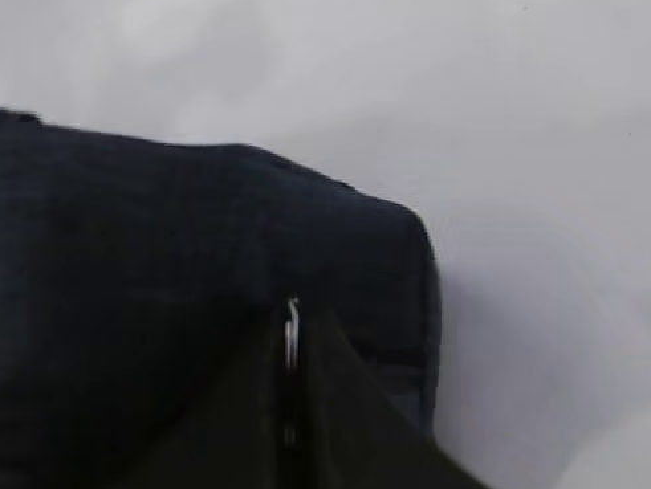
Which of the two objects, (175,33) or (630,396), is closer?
(630,396)

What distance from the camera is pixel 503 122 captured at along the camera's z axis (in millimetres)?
279

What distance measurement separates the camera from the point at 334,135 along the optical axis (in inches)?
12.05

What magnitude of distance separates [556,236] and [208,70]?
8.12 inches

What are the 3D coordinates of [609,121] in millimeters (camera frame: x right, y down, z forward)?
(113, -49, 265)

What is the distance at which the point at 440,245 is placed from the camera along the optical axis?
0.264 m

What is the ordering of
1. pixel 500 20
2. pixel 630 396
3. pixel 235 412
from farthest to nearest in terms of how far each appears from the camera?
1. pixel 500 20
2. pixel 630 396
3. pixel 235 412

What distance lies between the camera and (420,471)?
0.072 meters

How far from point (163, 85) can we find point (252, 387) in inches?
12.04

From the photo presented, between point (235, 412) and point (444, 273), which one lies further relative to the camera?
point (444, 273)

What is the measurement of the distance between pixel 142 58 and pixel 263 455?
1.141 ft

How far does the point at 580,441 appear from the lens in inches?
8.62

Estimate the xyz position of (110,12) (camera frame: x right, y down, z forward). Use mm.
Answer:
(-139, -150, 411)

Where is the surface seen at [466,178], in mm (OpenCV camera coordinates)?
(59, -28, 274)

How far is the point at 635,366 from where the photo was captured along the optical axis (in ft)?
0.735

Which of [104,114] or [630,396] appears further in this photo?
[104,114]

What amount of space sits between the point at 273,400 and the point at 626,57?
9.83 inches

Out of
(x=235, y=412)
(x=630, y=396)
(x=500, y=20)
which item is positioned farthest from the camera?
(x=500, y=20)

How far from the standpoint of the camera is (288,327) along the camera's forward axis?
0.350 feet

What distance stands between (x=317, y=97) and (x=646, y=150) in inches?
5.78

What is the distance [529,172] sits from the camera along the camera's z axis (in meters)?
0.266

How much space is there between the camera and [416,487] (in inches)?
2.68
